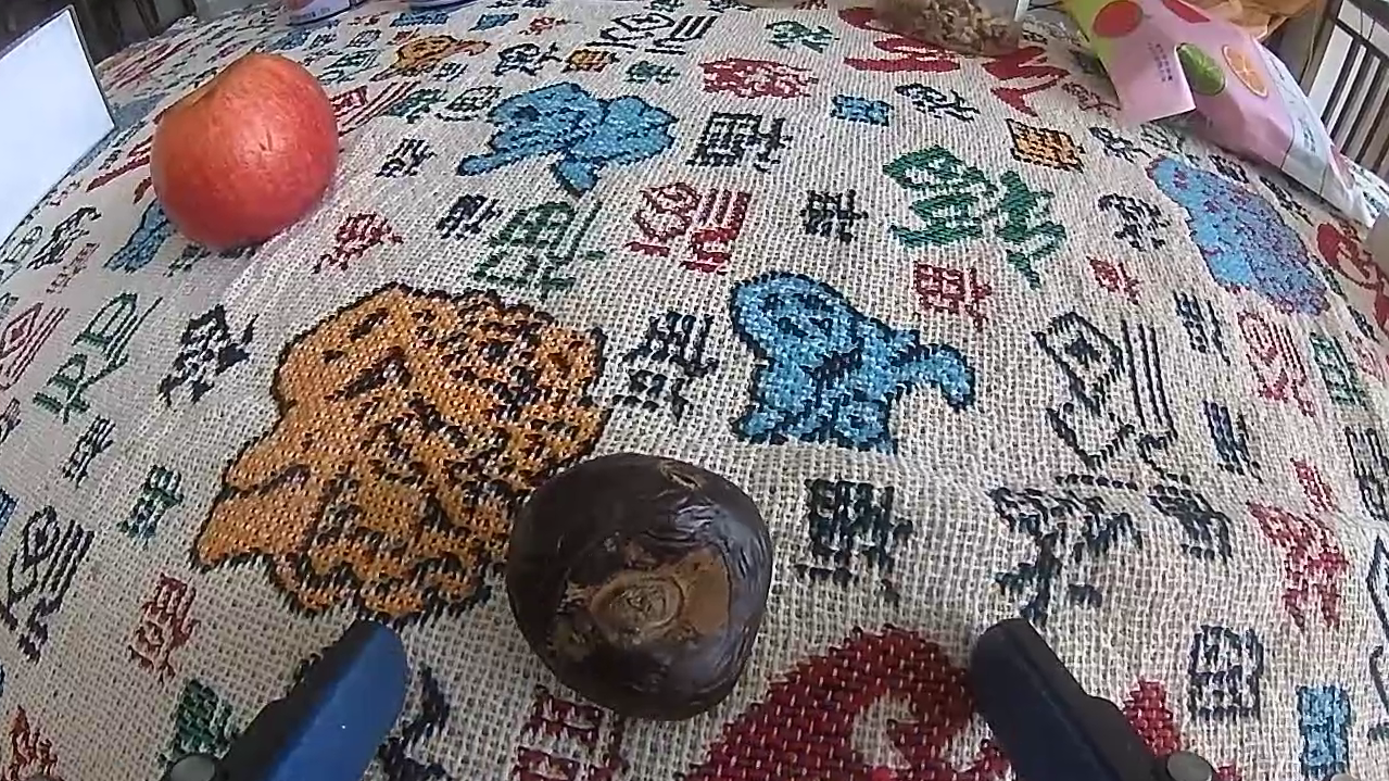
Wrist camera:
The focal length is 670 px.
Could you tell me whether the dark wrinkled fruit at [636, 562] would fit into a gap 9 cm wide? Reply YES or NO.
YES

What's the depth to the snack bag at [1167, 57]?
20.5 cm

